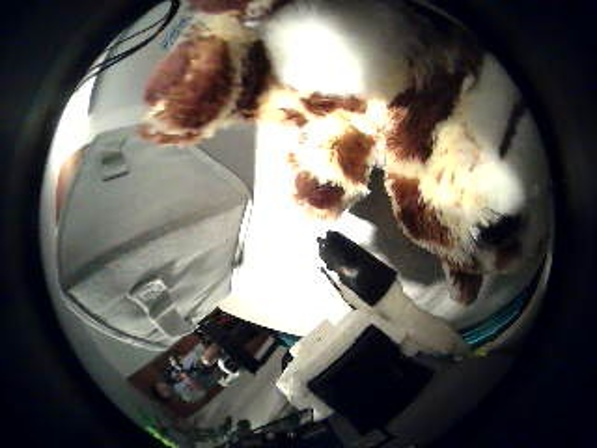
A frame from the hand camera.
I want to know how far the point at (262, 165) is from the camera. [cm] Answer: I'd estimate 9.9 cm.
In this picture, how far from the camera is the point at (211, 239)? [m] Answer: About 0.096 m from the camera.
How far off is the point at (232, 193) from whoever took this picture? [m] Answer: 0.098 m, roughly.
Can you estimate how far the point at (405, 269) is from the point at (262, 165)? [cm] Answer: Somewhere around 12.4 cm.
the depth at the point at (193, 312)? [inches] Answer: Depth: 5.1 in.
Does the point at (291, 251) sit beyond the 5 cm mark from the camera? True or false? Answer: true
